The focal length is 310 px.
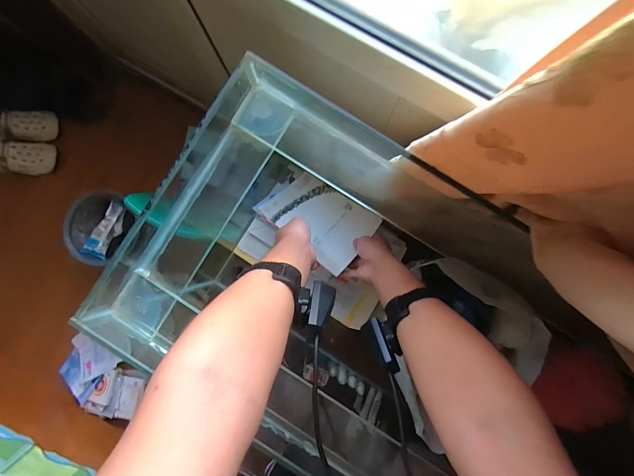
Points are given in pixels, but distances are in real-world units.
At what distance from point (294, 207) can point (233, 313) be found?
0.400 meters

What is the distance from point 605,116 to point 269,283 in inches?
10.89

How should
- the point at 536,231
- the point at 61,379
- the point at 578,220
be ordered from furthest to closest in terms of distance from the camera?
1. the point at 61,379
2. the point at 536,231
3. the point at 578,220

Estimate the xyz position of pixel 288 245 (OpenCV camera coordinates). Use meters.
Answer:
(-0.039, 0.011, 0.432)

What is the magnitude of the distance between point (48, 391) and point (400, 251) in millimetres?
1363

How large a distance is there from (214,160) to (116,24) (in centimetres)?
110.0

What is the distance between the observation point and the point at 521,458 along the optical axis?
21.9 centimetres

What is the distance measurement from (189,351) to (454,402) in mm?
229

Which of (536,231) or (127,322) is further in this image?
(127,322)

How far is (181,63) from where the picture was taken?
1.265m

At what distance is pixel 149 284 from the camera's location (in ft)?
1.215

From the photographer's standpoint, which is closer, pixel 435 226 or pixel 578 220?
pixel 578 220

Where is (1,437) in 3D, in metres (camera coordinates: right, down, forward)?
(-0.919, 0.581, 0.916)

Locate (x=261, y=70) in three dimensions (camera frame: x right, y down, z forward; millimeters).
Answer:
(-59, -177, 334)

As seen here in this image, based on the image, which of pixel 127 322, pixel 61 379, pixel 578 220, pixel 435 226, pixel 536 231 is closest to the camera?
pixel 578 220

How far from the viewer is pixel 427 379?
31.4 centimetres

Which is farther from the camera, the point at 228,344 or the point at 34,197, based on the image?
the point at 34,197

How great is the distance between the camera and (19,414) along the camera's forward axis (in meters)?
1.080

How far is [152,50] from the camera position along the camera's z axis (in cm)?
117.6

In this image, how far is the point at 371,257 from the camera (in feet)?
1.640

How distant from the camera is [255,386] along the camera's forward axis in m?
0.231

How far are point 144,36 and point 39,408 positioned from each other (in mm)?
1387

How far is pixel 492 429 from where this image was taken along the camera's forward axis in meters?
0.242
